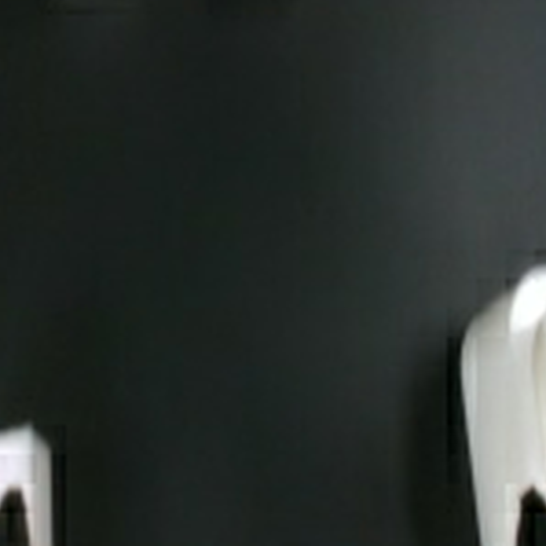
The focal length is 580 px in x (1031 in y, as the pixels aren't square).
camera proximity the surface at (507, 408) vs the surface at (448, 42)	the surface at (507, 408)
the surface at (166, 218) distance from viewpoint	0.203 m
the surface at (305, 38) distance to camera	0.225 m
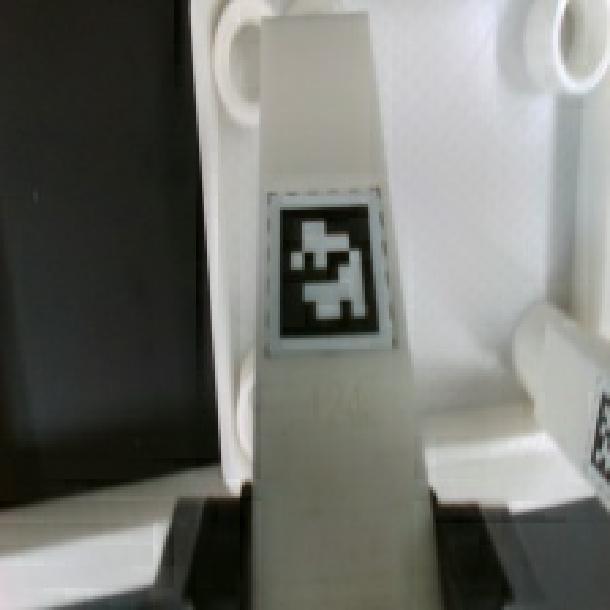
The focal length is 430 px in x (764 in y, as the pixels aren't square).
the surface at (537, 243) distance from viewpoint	0.250 m
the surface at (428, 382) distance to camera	0.259 m
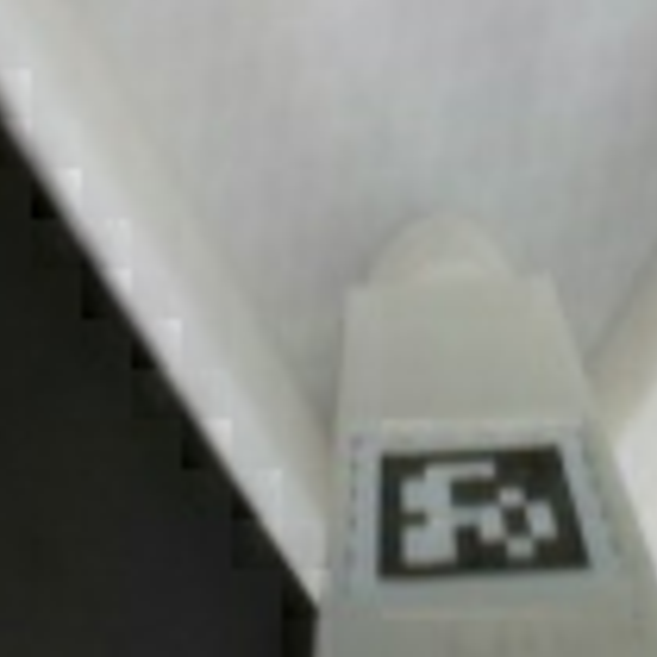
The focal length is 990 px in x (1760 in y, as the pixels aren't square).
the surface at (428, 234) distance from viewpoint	0.173 m
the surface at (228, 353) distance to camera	0.163 m
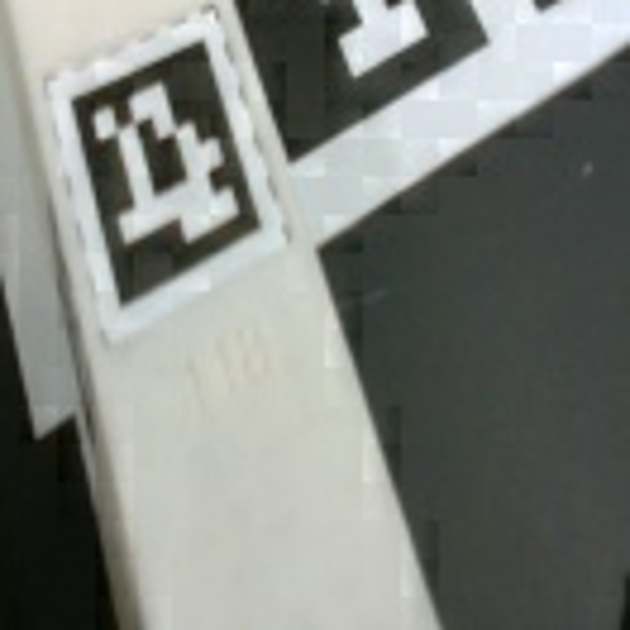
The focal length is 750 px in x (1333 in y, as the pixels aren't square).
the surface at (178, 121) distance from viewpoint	0.100 m
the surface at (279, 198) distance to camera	0.099 m
